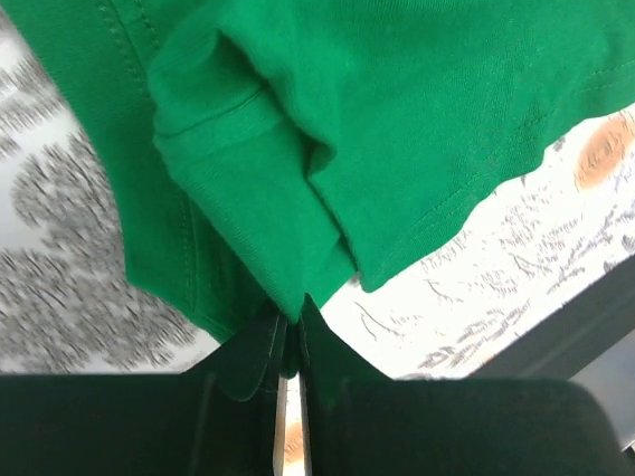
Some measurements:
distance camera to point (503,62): 16.7 centimetres
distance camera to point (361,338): 20.9 centimetres
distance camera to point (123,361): 14.9 centimetres
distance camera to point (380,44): 13.8 centimetres
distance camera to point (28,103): 9.9 centimetres
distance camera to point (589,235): 26.9 centimetres
